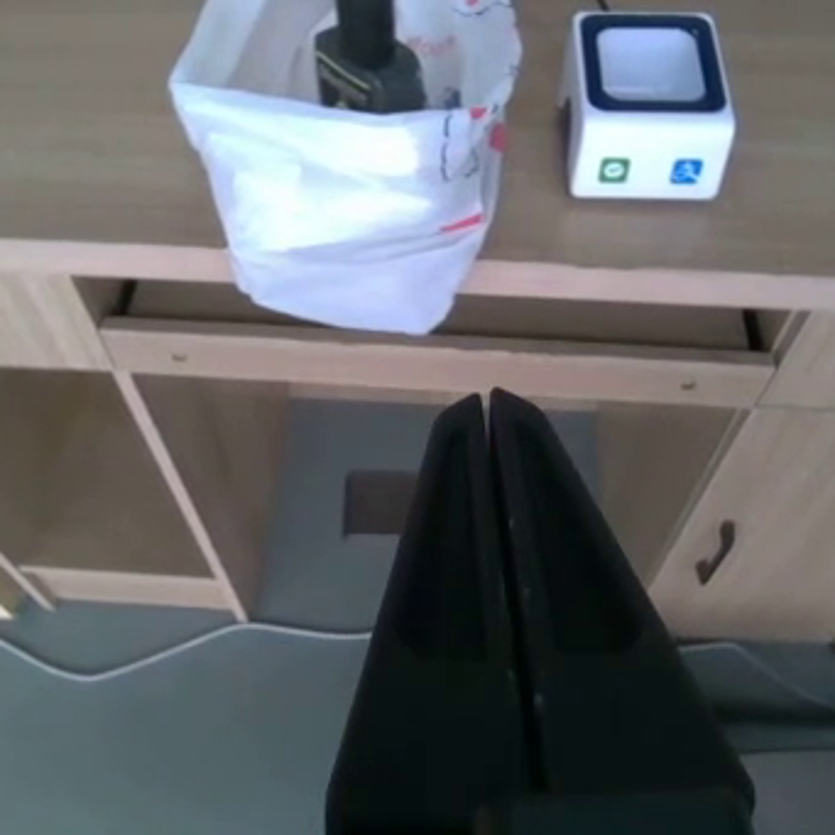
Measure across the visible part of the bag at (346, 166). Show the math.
Physical span ~ 16.6 cm
Endpoints: (206, 166), (498, 166)
Apparent span = 498 - 206 = 292 px
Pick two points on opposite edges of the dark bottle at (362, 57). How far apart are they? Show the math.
Physical span ~ 6.0 cm
Endpoints: (317, 57), (417, 57)
Apparent span = 417 - 317 = 100 px
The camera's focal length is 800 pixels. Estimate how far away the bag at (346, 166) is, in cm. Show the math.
Distance from the camera = focal length * physical span / apparent span = 800 * 16.6 / 292 = 45.5 cm
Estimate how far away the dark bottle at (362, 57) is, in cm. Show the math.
Distance from the camera = focal length * physical span / apparent span = 800 * 6.0 / 100 = 48.0 cm
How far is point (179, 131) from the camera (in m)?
0.58
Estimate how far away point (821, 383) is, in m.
0.58
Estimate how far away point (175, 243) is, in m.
0.51
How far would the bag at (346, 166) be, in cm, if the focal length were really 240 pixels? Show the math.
Distance from the camera = focal length * physical span / apparent span = 240 * 16.6 / 292 = 13.6 cm
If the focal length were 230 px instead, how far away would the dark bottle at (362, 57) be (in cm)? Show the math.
Distance from the camera = focal length * physical span / apparent span = 230 * 6.0 / 100 = 13.8 cm
